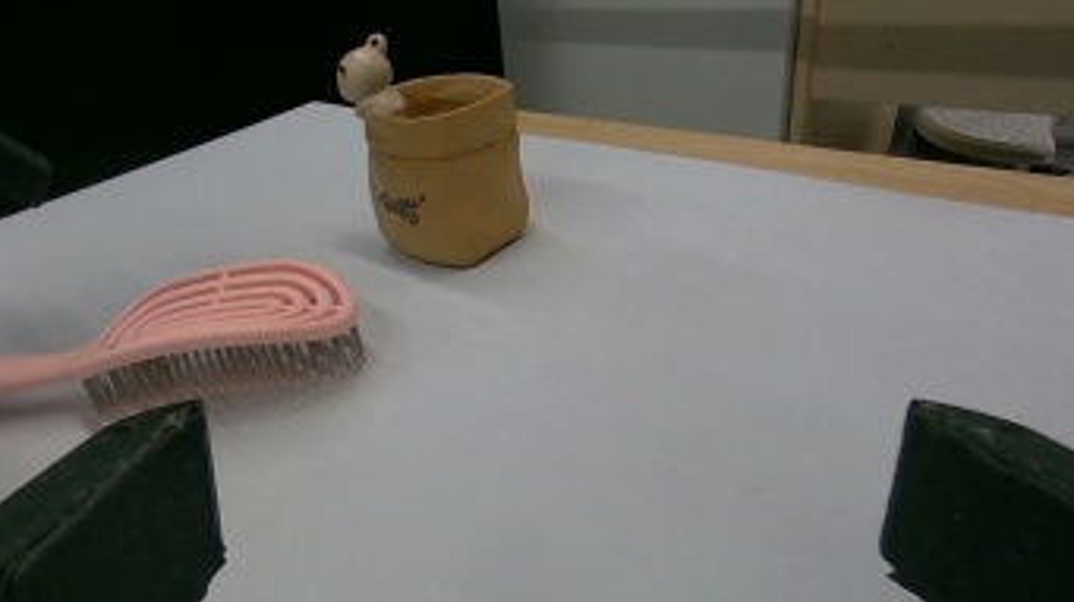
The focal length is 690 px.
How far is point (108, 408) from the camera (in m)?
0.291
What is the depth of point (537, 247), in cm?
35.6
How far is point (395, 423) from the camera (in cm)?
25.6
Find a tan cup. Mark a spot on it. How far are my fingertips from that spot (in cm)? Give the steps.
Where the fingertips would meet: at (541, 417), depth ~ 11.2 cm
Tan cup: at (445, 149), depth ~ 31.0 cm
Forward = object depth - fingertip depth = 31.0 - 11.2 = 19.8 cm
Right of the fingertips ~ -2.7 cm
Down from the fingertips ~ -11.0 cm
Total distance = sqrt(forward**2 + right**2 + down**2) = sqrt(19.8**2 + (-2.7)**2 + (-11.0)**2) = 22.8 cm
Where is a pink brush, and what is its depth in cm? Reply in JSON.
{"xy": [244, 326], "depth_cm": 26.7}
